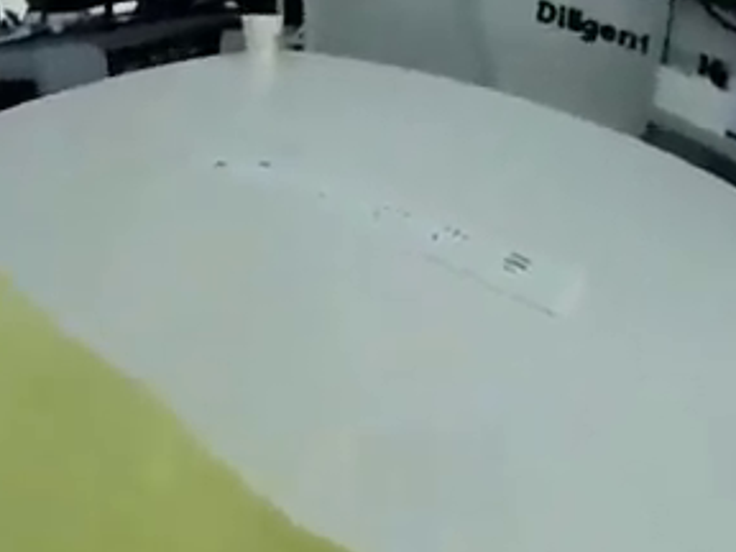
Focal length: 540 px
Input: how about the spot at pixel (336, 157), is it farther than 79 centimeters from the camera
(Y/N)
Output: N
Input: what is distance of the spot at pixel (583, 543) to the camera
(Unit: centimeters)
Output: about 15.5 centimeters
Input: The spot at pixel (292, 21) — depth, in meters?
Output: about 2.491 meters
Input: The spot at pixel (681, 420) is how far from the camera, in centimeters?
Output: about 21.6 centimeters
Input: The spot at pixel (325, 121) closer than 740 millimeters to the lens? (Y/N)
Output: Y
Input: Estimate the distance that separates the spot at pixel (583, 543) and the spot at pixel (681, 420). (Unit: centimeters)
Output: about 9.9 centimeters
